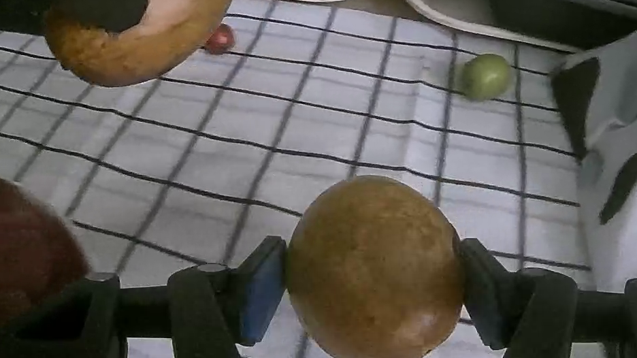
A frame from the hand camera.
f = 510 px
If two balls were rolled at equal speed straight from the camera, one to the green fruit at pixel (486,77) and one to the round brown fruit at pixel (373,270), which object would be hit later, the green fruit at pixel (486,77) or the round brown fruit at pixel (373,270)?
the green fruit
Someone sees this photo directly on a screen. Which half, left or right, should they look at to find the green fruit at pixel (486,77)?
right
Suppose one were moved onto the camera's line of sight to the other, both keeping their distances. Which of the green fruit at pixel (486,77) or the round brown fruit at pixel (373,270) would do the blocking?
the round brown fruit
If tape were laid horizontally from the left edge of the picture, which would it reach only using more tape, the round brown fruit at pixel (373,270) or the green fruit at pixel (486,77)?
the green fruit
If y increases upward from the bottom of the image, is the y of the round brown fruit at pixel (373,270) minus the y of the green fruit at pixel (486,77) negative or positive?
negative
